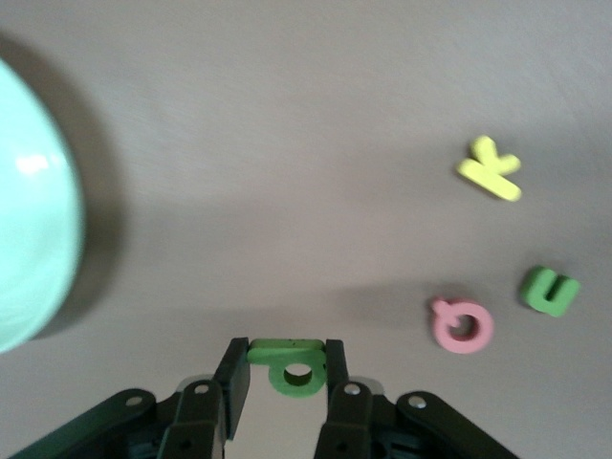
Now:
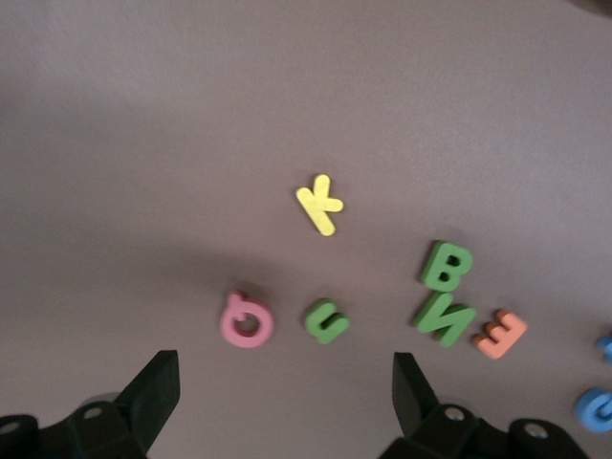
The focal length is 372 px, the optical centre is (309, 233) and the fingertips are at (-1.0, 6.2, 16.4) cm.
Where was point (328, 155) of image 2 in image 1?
[475, 113]
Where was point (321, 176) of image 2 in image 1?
[480, 139]
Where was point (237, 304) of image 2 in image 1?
[446, 310]
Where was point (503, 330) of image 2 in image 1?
out of view
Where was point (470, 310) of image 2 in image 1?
out of view
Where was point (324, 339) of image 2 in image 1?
[557, 310]
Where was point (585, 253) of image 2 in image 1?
out of view
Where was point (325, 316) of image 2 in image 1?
[548, 285]
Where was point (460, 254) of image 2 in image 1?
out of view
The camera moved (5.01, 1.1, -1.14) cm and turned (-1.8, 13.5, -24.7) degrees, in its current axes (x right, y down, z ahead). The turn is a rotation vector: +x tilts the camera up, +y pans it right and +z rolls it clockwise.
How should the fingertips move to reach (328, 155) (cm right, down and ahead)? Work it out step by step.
Match in image 1: (475, 113)
Lens distortion: small
With the camera's turn undone = (475, 113) rotated by (1.8, -13.5, 24.7) degrees = (415, 168)
Parallax in x = 415 - 328 = 87 px
Pixels from centre = 415 - 309 = 106 px
Depth = (focal length × move right - pixels from centre × move ahead) / parallax = (372 × 5.01 - 106 × (-1.14)) / 87 = (1863.72 - (-120.84)) / 87 = 1984.56 / 87 = 22.8 cm
Right of the camera = (x - centre x) × depth / focal length = (328 - 309) × 22.8 / 372 = 1.2 cm
Down from the camera = (y - centre y) × depth / focal length = (155 - 233) × 22.8 / 372 = -4.8 cm
Offset = (right, down, depth) - fingertips = (1.2, -4.8, 22.8) - (-1.0, 6.2, 16.4) = (2.2, -11.0, 6.4) cm
Would the fingertips close on that exact spot? no
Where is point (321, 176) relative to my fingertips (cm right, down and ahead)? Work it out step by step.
Match in image 1: (480, 139)
Lens distortion: small
With the camera's turn undone = (480, 139) rotated by (1.8, -13.5, 24.7) degrees = (409, 192)
Parallax in x = 409 - 321 = 88 px
Pixels from centre = 409 - 309 = 100 px
Depth = (focal length × move right - pixels from centre × move ahead) / parallax = (372 × 5.01 - 100 × (-1.14)) / 88 = (1863.72 - (-114)) / 88 = 1977.72 / 88 = 22.5 cm
Right of the camera = (x - centre x) × depth / focal length = (321 - 309) × 22.5 / 372 = 0.7 cm
Down from the camera = (y - centre y) × depth / focal length = (176 - 233) × 22.5 / 372 = -3.4 cm
Offset = (right, down, depth) - fingertips = (0.7, -3.4, 22.5) - (-1.0, 6.2, 16.4) = (1.7, -9.6, 6.1) cm
Would the fingertips close on that exact spot? no
